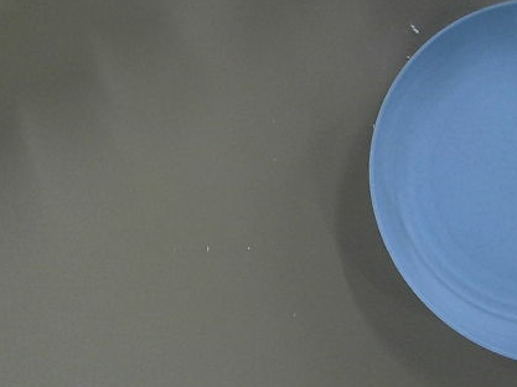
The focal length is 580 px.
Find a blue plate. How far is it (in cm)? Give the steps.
Location: (512, 187)
Edge pixels: (495, 5), (495, 352)
Apparent span = 352 - 5 = 347 px
True span ≈ 21.5 cm
Depth = focal length · true span / apparent span = 580 · 21.5 / 347 = 35.9 cm
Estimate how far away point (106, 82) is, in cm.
39.6
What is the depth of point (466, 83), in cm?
38.0
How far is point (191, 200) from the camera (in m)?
0.38
